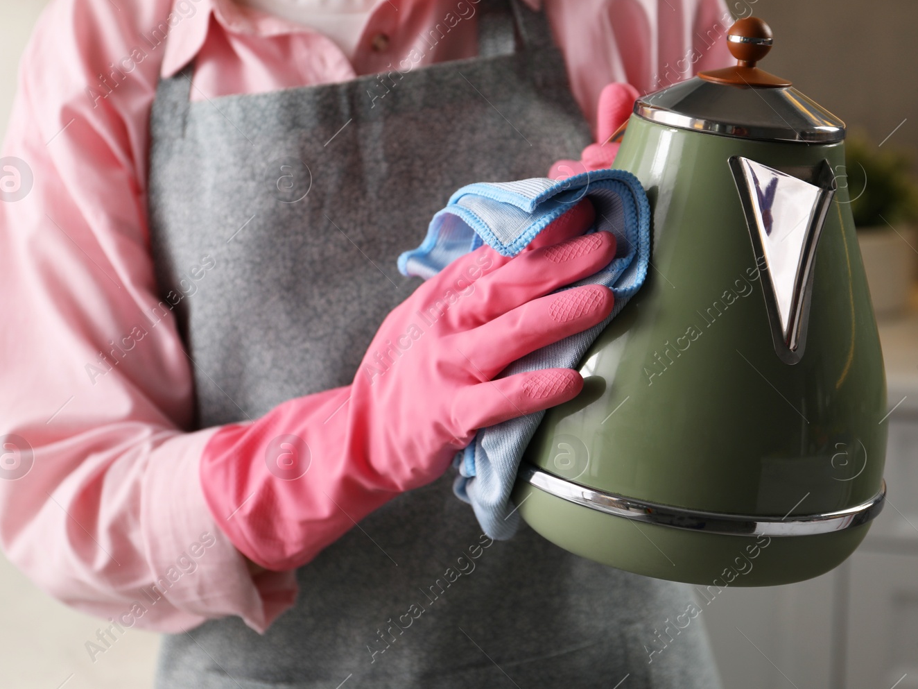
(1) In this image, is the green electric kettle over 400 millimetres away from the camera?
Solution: Yes
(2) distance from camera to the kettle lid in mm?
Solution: 519 millimetres
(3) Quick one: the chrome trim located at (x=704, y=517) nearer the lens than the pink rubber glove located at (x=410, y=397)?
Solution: Yes
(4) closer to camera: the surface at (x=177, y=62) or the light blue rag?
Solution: The light blue rag
